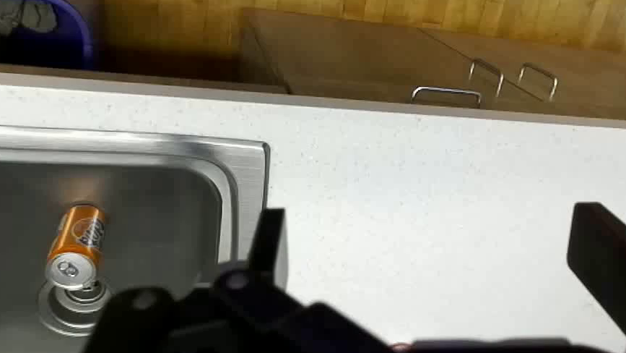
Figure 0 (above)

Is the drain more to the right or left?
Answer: Left
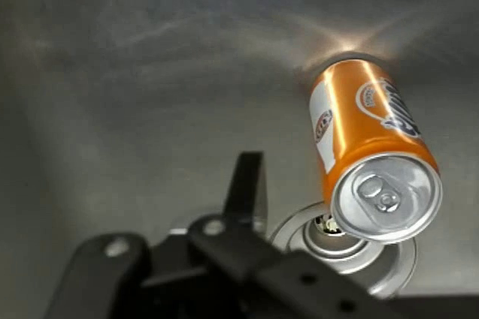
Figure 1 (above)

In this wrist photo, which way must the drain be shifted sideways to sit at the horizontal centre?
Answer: Left
